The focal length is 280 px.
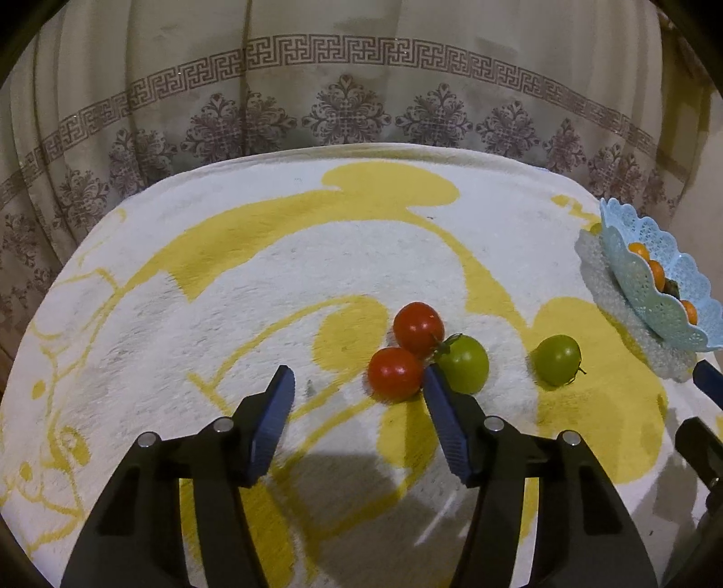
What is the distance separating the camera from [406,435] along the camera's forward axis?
12.0cm

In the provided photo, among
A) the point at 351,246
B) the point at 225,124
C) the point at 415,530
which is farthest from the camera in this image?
the point at 225,124

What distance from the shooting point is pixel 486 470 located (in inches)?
2.27

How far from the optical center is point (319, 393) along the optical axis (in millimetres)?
134

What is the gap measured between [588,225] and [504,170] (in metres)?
0.15

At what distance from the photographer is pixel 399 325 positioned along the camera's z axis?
0.467 feet

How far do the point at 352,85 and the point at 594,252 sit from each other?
0.40 metres

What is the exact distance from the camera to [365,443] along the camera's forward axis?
11.7cm

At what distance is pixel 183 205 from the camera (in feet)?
0.81

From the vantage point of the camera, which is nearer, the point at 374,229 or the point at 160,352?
the point at 160,352

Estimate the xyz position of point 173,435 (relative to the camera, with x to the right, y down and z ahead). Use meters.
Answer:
(-0.095, 0.071, 0.107)

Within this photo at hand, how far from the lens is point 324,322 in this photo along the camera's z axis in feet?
0.54

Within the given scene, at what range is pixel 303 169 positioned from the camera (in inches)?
12.39

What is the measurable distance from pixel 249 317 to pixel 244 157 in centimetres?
27.4

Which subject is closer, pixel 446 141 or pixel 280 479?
pixel 280 479

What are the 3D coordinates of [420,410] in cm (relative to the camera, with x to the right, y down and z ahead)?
(3.1, 5.6, 12.9)

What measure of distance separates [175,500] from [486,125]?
58.7 cm

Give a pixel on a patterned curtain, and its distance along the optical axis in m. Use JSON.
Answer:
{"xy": [344, 68], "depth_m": 0.309}
